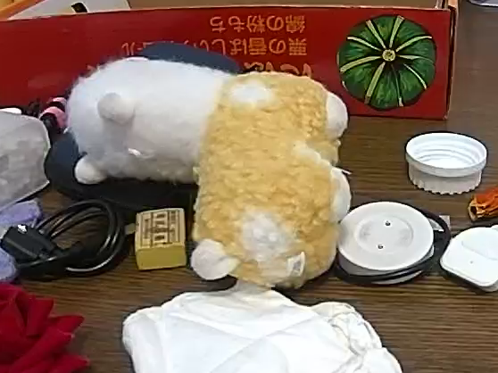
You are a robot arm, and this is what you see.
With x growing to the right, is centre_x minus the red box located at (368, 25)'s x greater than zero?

no

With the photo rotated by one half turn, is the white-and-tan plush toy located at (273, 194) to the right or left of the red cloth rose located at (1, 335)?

left

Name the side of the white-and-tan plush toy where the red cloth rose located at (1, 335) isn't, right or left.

right

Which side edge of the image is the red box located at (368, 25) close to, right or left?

right

